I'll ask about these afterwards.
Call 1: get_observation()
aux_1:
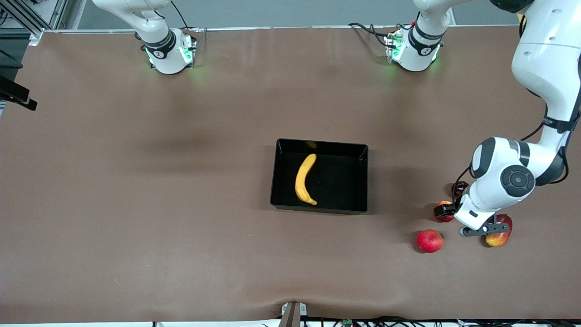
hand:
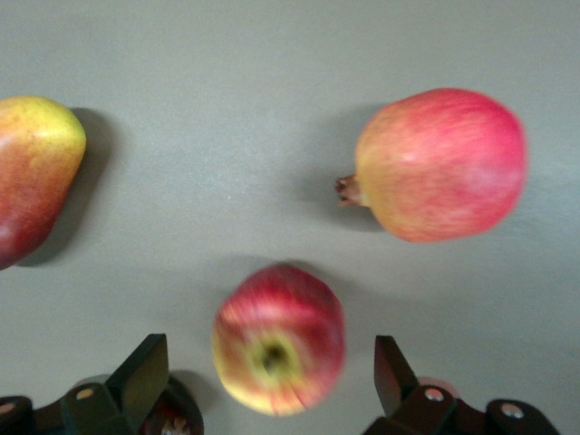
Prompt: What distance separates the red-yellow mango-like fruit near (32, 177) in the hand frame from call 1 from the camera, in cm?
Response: ~18.9cm

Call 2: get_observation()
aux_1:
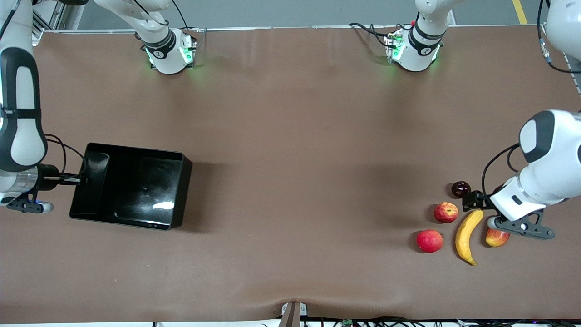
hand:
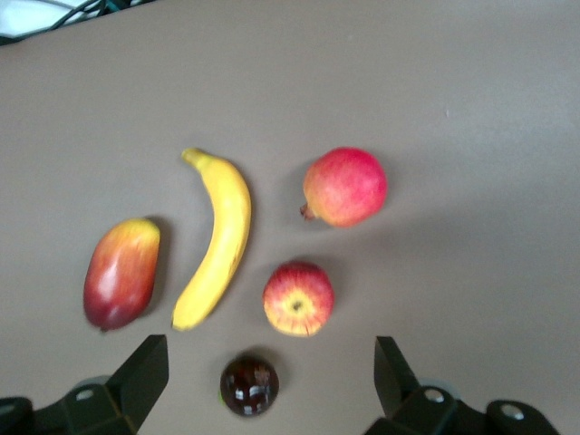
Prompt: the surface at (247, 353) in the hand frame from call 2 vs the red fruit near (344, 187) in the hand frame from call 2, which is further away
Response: the surface at (247, 353) in the hand frame from call 2

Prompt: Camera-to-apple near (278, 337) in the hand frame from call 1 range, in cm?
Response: ~16.3cm

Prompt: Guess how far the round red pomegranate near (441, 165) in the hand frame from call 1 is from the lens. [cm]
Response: ~14.0cm

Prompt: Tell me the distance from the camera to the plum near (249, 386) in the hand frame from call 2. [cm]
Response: ~34.3cm

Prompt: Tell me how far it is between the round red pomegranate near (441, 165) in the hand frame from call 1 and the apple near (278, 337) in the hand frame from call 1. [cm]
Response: ~10.4cm

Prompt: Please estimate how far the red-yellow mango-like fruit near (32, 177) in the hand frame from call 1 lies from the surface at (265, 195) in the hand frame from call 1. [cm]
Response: ~12.9cm

